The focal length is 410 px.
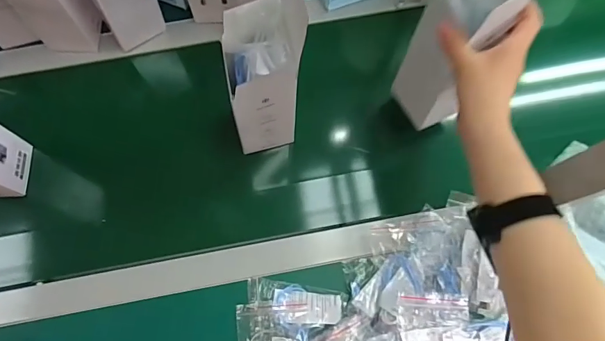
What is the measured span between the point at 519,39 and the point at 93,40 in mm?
525

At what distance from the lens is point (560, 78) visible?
0.99m

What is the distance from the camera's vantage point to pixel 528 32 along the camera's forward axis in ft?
1.31

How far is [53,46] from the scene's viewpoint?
1.842 feet

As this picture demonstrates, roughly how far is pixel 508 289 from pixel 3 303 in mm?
964

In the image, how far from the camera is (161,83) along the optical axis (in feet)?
2.36

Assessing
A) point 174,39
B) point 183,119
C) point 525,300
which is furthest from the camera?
point 183,119

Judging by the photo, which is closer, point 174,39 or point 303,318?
point 303,318

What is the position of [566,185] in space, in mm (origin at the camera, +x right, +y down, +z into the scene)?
(233, 14, 387)

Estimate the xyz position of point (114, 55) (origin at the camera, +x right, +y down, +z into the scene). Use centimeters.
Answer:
(-28.7, -17.4, 59.8)

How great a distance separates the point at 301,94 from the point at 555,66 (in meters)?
0.58

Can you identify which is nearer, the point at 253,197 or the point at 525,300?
the point at 525,300

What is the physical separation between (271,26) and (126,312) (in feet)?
1.27

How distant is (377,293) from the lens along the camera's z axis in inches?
19.21

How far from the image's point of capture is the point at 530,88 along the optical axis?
105.2 centimetres

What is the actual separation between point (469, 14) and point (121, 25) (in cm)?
42.8

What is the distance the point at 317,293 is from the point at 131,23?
0.44 meters

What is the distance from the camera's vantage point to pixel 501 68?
390 millimetres

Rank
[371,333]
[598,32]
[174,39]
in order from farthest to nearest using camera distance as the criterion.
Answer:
[598,32], [174,39], [371,333]

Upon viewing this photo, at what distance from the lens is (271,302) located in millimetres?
485

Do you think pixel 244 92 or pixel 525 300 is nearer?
pixel 525 300

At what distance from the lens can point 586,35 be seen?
2.867 feet

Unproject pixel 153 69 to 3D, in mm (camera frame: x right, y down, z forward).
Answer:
(-263, -176, 698)
